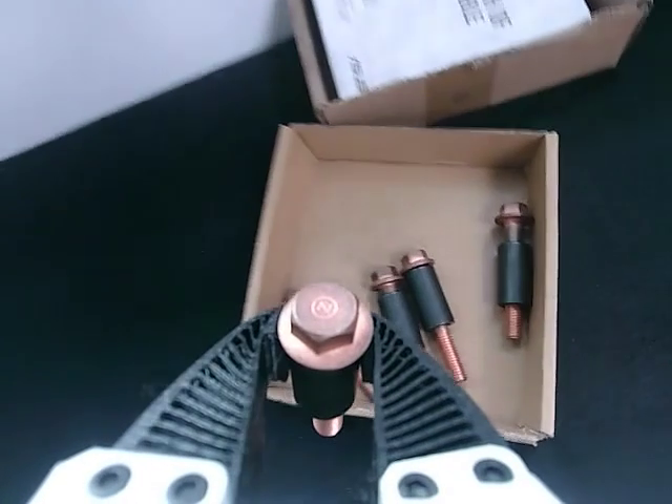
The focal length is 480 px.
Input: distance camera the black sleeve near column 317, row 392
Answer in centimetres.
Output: Estimated at 12.2 centimetres.
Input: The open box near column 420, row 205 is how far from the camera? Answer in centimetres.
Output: 28.9 centimetres.
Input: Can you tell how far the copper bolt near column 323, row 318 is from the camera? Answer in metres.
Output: Looks like 0.115 metres.
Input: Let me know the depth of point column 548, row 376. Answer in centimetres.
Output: Maybe 22.1 centimetres.
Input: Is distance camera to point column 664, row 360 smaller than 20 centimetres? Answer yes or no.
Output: No
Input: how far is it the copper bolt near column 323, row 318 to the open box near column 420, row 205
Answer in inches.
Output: Just about 7.4 inches.
